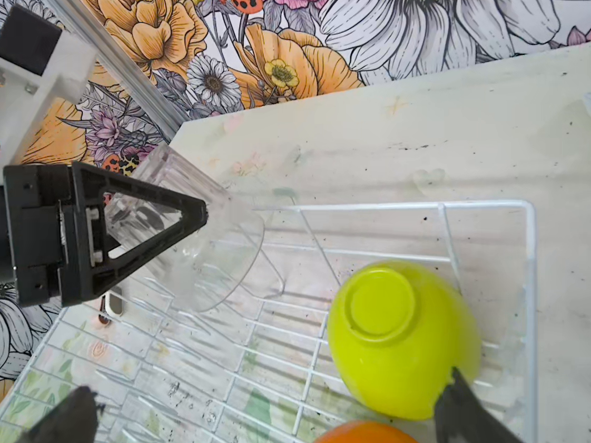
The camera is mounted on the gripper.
How far left or right should I steer the arm to line up with the dish rack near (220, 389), in metres? No need to be exact. Just the number. Count right as positive. Answer: -0.04
How distant is the lime-green bowl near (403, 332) from the gripper fingertips, in metres? No need to be exact. Just the number. Answer: 0.16
Is the gripper going to be short of the dish rack even after moving 0.3 metres in the direction it points? Return a boolean. Answer: False
